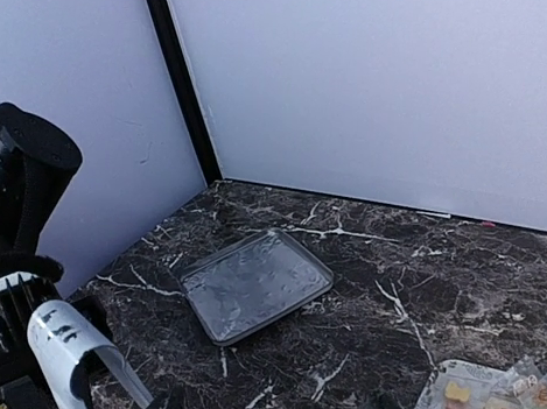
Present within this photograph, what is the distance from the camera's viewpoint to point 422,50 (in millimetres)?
508

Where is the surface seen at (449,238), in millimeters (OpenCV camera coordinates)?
(259, 49, 548)

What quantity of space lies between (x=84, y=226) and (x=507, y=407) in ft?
2.371

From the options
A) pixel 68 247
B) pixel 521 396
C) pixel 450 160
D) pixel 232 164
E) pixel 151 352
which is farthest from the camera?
pixel 232 164

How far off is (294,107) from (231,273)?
1.030 feet

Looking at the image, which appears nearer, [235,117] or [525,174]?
[525,174]

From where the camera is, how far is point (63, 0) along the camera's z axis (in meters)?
0.591

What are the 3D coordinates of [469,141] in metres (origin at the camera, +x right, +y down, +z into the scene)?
(0.288, -0.093, 0.535)

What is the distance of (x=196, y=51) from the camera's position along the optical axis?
2.519 feet

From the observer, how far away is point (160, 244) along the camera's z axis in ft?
2.355

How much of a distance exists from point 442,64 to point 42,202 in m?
0.511

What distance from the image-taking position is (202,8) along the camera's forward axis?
0.697 m

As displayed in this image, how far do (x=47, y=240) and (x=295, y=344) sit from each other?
48.9cm

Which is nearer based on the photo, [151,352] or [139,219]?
[151,352]

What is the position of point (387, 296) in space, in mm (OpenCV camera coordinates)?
(145, 117, 485)

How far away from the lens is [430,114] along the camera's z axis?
552 mm

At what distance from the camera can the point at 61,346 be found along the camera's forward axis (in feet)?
0.319

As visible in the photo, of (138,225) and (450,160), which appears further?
(138,225)

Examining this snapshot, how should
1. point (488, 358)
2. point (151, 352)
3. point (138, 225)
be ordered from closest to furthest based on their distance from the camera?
point (488, 358), point (151, 352), point (138, 225)

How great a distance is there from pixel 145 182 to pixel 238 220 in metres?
0.230

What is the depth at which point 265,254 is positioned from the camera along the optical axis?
2.016 ft

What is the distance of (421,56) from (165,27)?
1.704 ft

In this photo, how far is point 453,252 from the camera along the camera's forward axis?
1.711 ft
